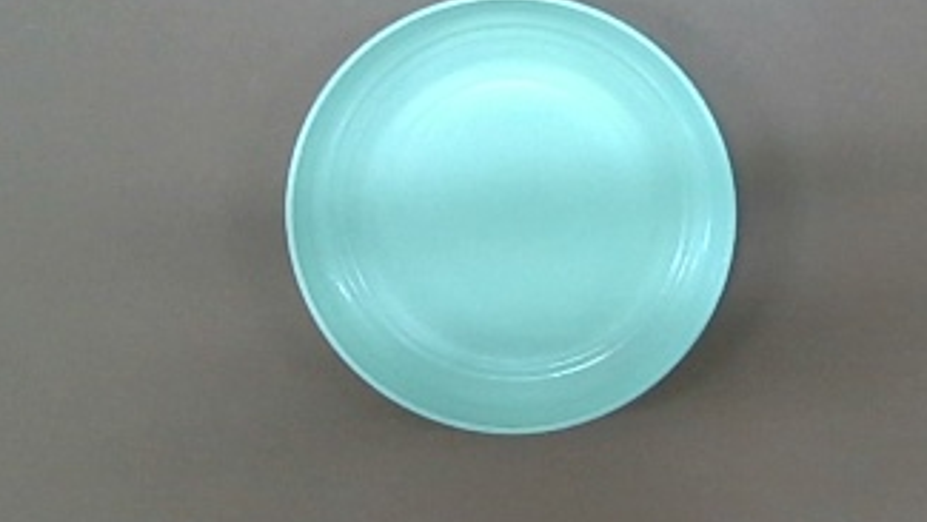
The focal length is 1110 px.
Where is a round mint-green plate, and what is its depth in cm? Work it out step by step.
Position in the image: (514, 209)
Edges: (286, 212), (734, 212)
Size in the image = 734 - 286 = 448 px
Actual size ≈ 19.8 cm
Distance from the camera = focal length * actual size / size in the image = 1110 * 19.8 / 448 = 49.1 cm
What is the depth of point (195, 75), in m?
0.51
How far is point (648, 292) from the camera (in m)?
0.51
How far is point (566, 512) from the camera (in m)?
0.53
